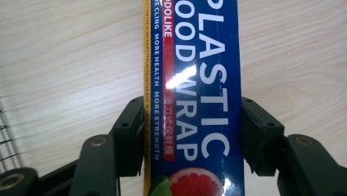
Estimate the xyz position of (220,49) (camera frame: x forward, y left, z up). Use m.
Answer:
(0.092, -0.024, 0.025)

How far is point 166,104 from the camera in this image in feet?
0.273

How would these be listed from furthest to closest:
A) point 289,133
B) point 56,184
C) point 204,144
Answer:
1. point 289,133
2. point 204,144
3. point 56,184

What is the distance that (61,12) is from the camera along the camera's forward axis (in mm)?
159

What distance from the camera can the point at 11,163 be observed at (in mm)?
155

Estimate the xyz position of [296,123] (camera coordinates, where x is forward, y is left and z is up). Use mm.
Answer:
(183, -127, -27)

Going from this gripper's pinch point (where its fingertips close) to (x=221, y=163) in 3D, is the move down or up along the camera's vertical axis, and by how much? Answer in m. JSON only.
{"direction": "down", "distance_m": 0.023}

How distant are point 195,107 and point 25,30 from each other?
17.1 cm

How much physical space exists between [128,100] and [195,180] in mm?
107

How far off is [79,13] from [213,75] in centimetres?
14.5

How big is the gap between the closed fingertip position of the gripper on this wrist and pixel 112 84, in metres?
0.085

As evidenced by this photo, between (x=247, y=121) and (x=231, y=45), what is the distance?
0.133ft

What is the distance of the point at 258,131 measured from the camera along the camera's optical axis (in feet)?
0.243

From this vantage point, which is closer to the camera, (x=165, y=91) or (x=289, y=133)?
(x=165, y=91)

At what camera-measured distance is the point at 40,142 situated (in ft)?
0.513

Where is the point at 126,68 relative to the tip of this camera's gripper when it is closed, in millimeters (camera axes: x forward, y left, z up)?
(52, 53, 35)

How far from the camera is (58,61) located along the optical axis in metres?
0.159

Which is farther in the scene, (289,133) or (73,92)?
(289,133)

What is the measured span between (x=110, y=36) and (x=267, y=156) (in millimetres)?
156

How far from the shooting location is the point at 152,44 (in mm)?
90

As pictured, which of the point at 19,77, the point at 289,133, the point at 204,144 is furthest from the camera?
the point at 289,133

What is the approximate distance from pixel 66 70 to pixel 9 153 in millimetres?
88

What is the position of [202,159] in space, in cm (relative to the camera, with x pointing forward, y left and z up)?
(8.1, -1.3, -2.8)

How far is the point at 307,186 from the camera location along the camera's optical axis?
0.163 feet

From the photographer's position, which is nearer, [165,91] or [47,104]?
[165,91]

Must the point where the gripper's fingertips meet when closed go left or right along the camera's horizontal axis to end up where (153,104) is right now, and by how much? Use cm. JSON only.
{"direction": "left", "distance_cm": 1.9}

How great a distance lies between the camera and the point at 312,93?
185mm
